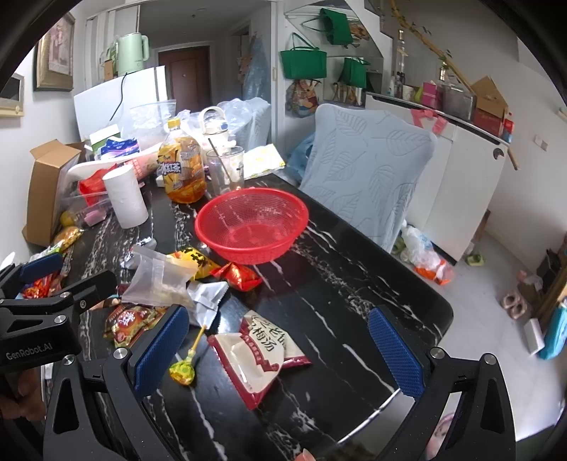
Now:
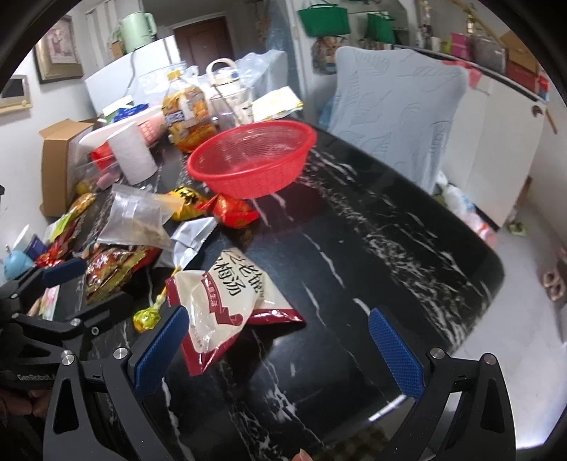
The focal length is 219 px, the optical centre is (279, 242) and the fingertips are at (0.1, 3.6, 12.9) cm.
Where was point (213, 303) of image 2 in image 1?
[258, 357]
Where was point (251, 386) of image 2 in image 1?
[280, 411]
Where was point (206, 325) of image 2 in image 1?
[254, 373]
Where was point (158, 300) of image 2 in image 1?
[190, 354]
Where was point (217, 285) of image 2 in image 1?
[257, 345]
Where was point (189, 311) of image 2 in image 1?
[236, 365]
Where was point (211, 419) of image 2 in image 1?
[252, 441]
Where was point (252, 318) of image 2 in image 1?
[283, 365]
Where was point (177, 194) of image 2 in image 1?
[187, 255]
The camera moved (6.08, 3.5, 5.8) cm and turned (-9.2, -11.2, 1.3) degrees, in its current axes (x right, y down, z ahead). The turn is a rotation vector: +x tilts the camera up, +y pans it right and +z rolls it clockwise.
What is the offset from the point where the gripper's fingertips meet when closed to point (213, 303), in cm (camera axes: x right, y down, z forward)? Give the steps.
Match in image 1: (258, 357)
Lens distortion: large, but it mostly cancels out here
Corrected for the turn = (258, 357) rotated by (9.2, 11.2, -1.3) degrees = (303, 315)
Disparity in x = 303 - 213 = 90 px
Pixels from centre = 303 - 279 = 24 px
Depth = (focal length × move right - pixels from centre × move ahead) / disparity = (219 × 6.08 - 24 × 5.8) / 90 = (1331.52 - 139.2) / 90 = 1192.32 / 90 = 13.2 cm
Right of the camera ≈ -4.2 cm
Down from the camera ≈ 3.9 cm
From the fingertips = (right, down, depth) - fingertips = (-4.2, 3.9, 13.2) - (0.1, 3.6, 12.9) = (-4.3, 0.3, 0.3) cm
Between the fingers? maybe
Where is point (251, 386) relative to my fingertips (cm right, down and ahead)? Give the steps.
Match in image 1: (280, 411)
Lens distortion: too large to triangulate
Estimated depth ≈ 13.5 cm
Right of the camera ≈ -2.0 cm
Down from the camera ≈ 10.6 cm
From the fingertips = (right, down, depth) - fingertips = (-2.0, 10.6, 13.5) - (0.1, 3.6, 12.9) = (-2.1, 7.0, 0.6) cm
Between the fingers? no
